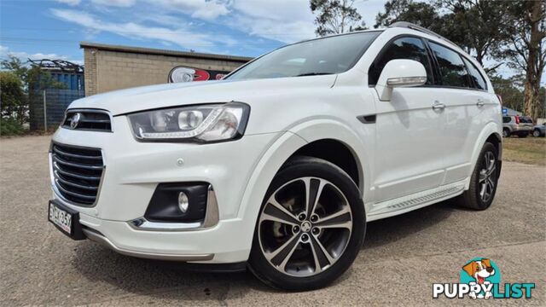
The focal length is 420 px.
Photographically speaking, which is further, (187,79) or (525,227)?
(187,79)

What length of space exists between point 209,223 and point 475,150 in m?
3.20

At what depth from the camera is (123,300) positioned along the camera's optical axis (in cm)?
246

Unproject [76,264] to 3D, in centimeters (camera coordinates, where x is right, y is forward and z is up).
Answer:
(-140, 302, -79)

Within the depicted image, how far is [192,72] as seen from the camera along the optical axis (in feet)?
59.4

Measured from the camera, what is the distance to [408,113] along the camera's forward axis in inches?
129

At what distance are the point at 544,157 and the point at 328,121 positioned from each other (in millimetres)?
11897

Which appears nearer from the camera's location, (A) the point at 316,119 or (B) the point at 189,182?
(B) the point at 189,182

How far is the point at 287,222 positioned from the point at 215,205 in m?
0.51

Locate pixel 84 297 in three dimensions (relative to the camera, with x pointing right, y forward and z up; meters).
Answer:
(-1.11, 2.50, -0.85)

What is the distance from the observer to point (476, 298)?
2607mm

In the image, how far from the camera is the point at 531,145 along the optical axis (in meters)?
17.8

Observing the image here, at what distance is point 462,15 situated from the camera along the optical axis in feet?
89.7

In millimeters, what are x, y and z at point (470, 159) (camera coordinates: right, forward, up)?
(1978, 4242, -64)

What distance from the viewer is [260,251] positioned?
240 cm

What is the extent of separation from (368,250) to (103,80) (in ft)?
51.3

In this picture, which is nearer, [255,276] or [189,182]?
[189,182]

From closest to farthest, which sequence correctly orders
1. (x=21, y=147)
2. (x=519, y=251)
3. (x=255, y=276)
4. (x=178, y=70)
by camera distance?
1. (x=255, y=276)
2. (x=519, y=251)
3. (x=21, y=147)
4. (x=178, y=70)

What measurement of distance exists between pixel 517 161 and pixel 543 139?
15.7 meters

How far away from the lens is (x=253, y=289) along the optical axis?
2596 mm

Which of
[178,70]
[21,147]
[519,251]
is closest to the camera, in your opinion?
[519,251]

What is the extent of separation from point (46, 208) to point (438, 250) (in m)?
4.02

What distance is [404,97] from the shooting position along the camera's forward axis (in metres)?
3.26
